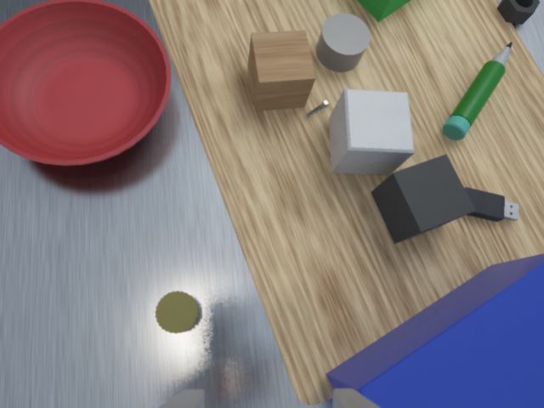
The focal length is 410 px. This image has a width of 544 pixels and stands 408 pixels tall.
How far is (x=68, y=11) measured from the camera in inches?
10.86

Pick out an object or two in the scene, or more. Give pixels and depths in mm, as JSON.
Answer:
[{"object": "bolt", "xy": [317, 109], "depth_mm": 300}, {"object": "plug", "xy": [491, 206], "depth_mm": 289}, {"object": "cylinder", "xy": [342, 42], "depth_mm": 297}, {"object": "cap", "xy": [177, 312], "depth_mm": 229}, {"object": "block", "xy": [422, 198], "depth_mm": 250}, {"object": "cube", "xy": [370, 132], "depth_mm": 255}]

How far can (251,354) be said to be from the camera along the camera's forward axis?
25.1 cm

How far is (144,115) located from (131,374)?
0.16 m

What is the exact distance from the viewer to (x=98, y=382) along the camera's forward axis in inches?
9.33

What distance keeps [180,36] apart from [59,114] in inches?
4.08

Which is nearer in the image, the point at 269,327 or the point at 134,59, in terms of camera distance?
the point at 269,327

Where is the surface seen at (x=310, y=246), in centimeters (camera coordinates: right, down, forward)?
(2.6, 2.8, 27.4)

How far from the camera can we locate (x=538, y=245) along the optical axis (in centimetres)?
29.4

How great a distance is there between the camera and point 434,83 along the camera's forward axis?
0.32m

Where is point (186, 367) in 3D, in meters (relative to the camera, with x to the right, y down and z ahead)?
(-0.051, 0.097, 0.245)

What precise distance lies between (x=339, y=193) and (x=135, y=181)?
0.455 feet

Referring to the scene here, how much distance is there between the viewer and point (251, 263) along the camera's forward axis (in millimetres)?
266

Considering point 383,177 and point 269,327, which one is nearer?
point 269,327

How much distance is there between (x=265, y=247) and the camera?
0.886 feet

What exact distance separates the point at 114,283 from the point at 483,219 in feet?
0.84

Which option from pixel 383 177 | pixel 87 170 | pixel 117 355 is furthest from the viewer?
pixel 383 177

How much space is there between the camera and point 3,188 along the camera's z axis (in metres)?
0.26
